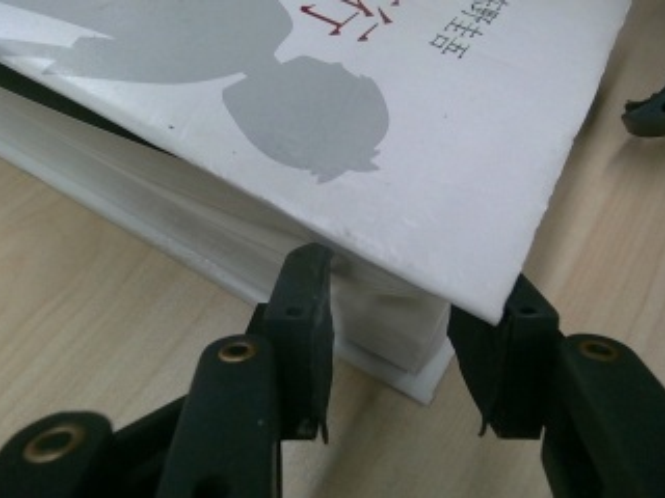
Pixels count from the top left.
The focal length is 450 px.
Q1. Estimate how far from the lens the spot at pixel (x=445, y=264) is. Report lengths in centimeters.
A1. Approximately 6.7 cm

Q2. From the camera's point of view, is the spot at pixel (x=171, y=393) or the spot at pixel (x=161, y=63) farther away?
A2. The spot at pixel (x=171, y=393)

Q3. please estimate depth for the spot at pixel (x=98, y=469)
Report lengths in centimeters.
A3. Approximately 5.4 cm

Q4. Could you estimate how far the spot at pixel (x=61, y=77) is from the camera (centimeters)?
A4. Approximately 8.6 cm

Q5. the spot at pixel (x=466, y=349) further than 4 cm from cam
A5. Yes

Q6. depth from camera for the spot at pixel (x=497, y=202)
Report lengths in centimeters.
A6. Approximately 7.3 cm

